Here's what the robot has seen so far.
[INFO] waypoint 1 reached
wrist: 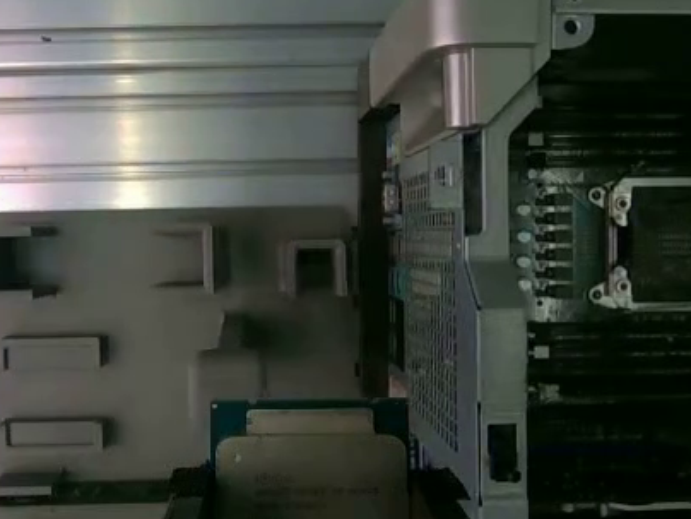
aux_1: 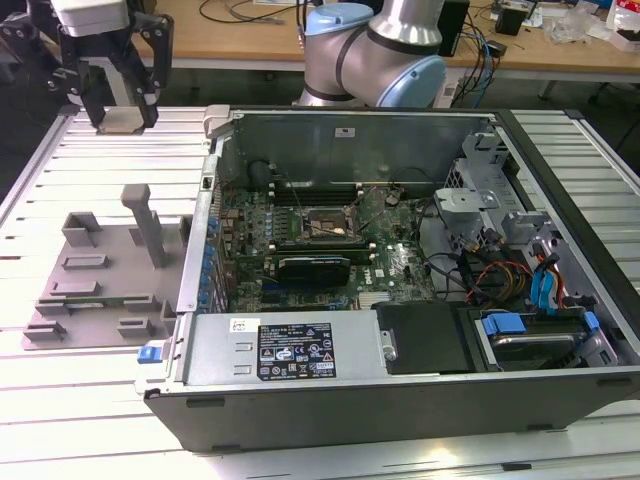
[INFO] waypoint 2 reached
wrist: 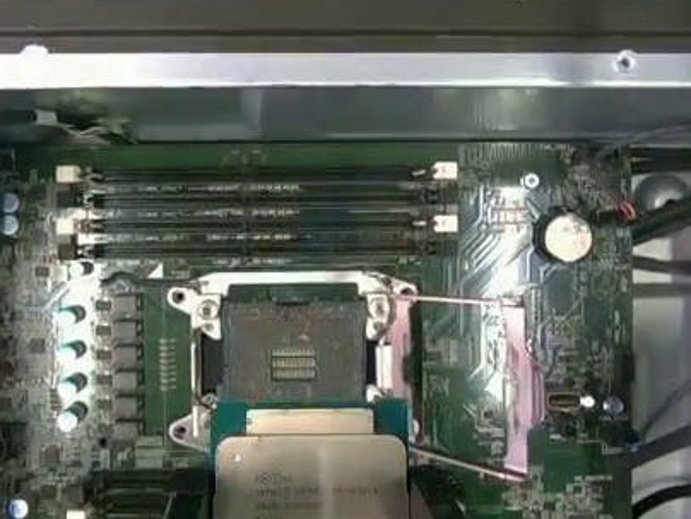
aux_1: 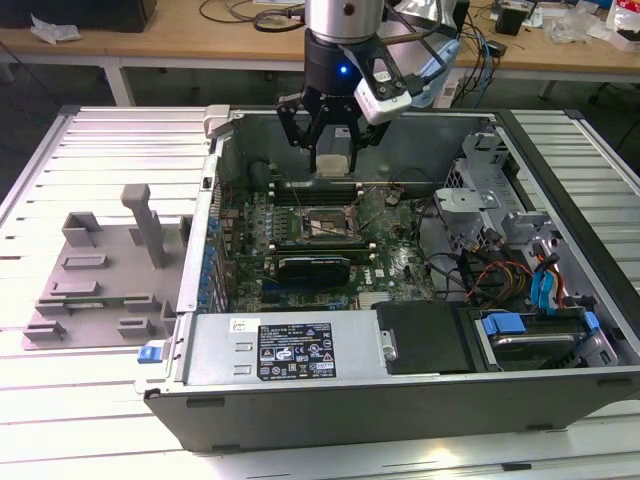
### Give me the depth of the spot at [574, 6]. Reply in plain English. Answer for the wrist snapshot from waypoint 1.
From the lens, the spot at [574, 6] is about 9.3 in away.

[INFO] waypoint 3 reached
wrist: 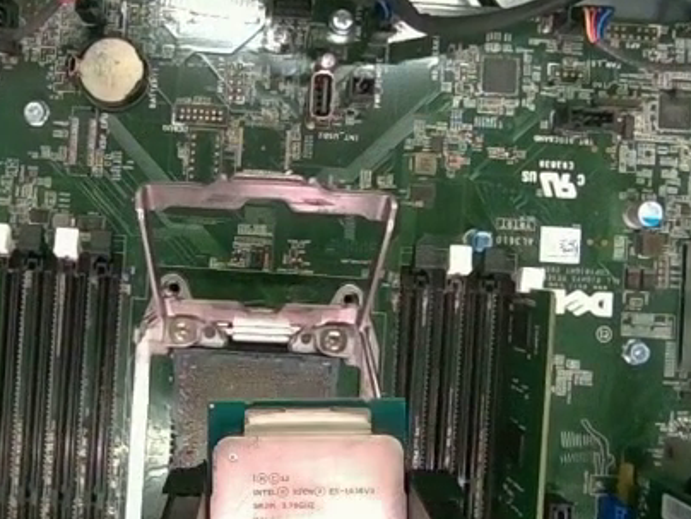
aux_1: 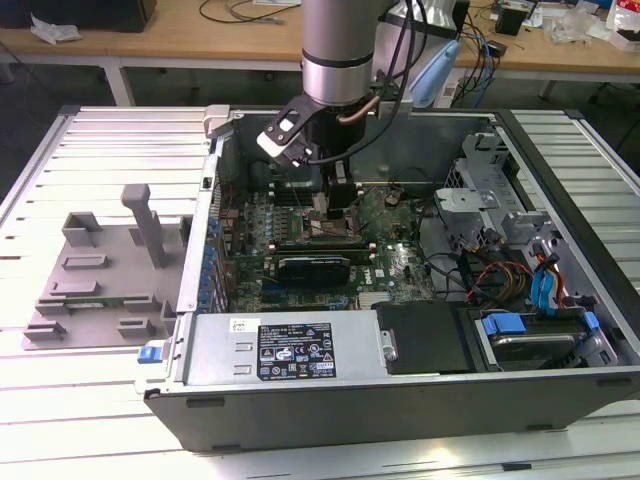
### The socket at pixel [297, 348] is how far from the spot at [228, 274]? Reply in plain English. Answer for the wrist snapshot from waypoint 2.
Between the spot at [228, 274] and the socket at pixel [297, 348], the distance is 1.6 in.

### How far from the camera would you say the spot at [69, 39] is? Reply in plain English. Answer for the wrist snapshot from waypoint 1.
Seen from the camera, the spot at [69, 39] lies at a depth of 14.7 in.

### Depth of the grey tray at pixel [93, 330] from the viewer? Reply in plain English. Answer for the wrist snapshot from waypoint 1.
Seen from the camera, the grey tray at pixel [93, 330] lies at a depth of 14.7 in.

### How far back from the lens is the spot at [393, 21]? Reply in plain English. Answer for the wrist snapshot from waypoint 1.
Relative to the camera, the spot at [393, 21] sits at a depth of 11.0 in.

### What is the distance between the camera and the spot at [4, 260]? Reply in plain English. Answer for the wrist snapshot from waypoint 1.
From where the picture was taken, the spot at [4, 260] is about 14.0 in away.

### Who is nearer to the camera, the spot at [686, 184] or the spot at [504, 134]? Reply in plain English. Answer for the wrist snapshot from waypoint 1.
Between the spot at [686, 184] and the spot at [504, 134], the lens is nearest to the spot at [504, 134].

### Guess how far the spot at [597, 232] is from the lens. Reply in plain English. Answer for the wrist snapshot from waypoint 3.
The spot at [597, 232] sits 8.9 in from the camera.

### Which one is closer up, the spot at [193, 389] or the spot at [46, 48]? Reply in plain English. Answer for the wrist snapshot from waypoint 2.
Looking at the spot at [193, 389] and the spot at [46, 48], what sits nearer the lens is the spot at [46, 48].

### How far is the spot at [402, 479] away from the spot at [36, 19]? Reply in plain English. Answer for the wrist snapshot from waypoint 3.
The spot at [36, 19] lies at a distance from the spot at [402, 479] of about 6.3 in.

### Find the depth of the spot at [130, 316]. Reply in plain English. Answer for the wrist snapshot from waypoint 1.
The photo places the spot at [130, 316] at a depth of 14.8 in.

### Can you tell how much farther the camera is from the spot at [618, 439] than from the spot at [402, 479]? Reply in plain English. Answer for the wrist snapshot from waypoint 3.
The extra depth of the spot at [618, 439] over the spot at [402, 479] is 3.1 in.

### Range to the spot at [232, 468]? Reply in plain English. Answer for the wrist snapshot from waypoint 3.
The photo places the spot at [232, 468] at a depth of 5.7 in.

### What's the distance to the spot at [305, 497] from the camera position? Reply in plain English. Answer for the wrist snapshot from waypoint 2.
The depth of the spot at [305, 497] is 5.8 in.

